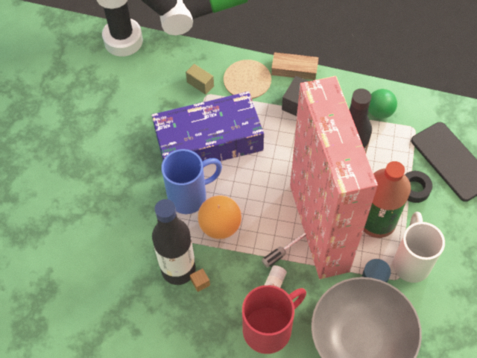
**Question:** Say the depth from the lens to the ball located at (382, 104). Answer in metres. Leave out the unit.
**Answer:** 1.36

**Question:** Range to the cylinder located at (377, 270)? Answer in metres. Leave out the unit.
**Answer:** 1.22

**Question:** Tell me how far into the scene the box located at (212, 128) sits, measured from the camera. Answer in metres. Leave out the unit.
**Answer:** 1.33

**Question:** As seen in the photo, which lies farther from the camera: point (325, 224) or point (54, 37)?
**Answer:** point (54, 37)

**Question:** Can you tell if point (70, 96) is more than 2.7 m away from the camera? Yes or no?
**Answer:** No.

